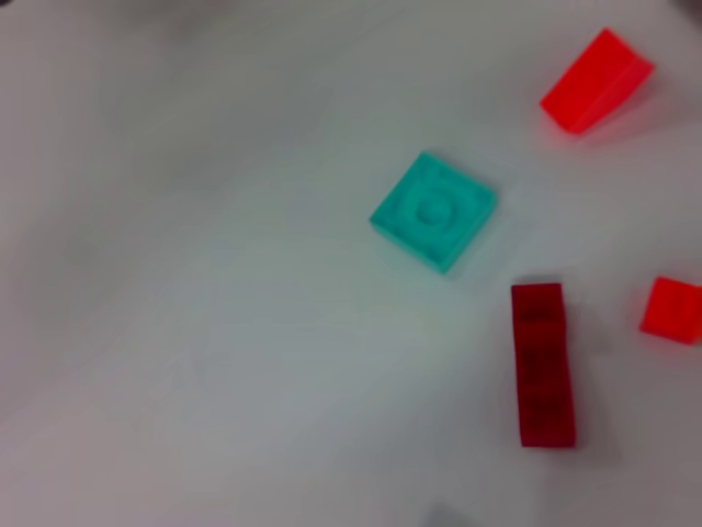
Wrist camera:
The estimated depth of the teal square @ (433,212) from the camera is 23 centimeters.
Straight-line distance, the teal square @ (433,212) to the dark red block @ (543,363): 6 centimeters.
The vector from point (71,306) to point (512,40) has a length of 20 centimeters.
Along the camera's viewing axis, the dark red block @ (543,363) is 21 centimeters out.
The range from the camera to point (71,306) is 26 centimeters.
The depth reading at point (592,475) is 20 centimeters.
